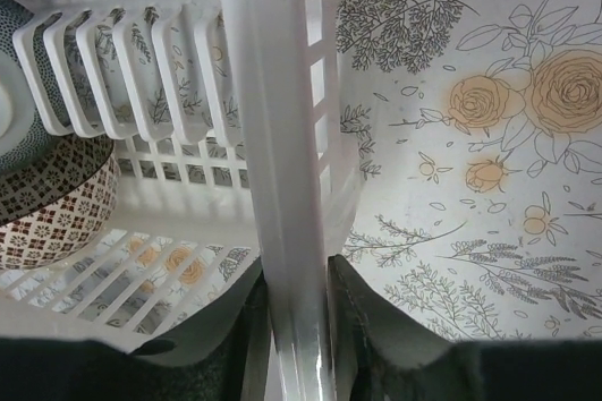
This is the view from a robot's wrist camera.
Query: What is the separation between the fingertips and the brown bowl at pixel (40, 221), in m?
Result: It's 0.164 metres.
